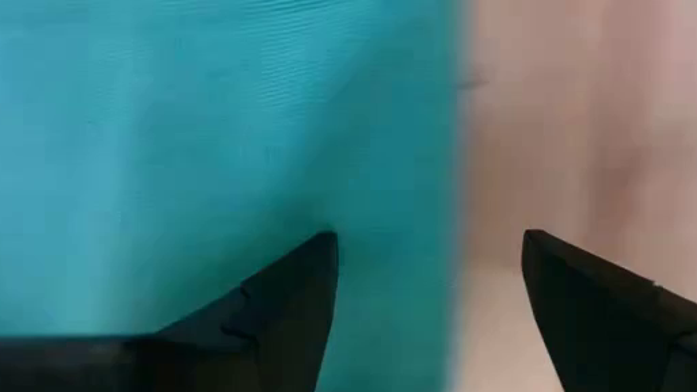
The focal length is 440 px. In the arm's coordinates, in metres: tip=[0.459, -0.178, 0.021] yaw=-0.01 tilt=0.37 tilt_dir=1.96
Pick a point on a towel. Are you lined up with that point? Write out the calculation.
Towel: pixel (202, 91)
Going straight down, the gripper lands at: (439, 245)
Gap right in the picture ≈ -0.064 m
Gap up in the picture ≈ 0.042 m
Picture right, in the arm's axes = (cos(yaw), sin(yaw)) = (cos(-0.01), sin(-0.01)) = (1.000, -0.010)
Picture up, in the arm's axes = (-sin(yaw), cos(yaw)) = (0.010, 1.000)
Move = gap right × picture right + gap up × picture up = -0.064 × (1.000, -0.010) + 0.042 × (0.010, 1.000) = (-0.064, 0.043) m
New position = tip + move = (0.459, -0.178) + (-0.064, 0.043) = (0.395, -0.135) m
Length of the move = √((-0.064)² + 0.043²) = 0.077 m
Lined up (within 0.02 m)? 0.077 ≥ 0.02, so no
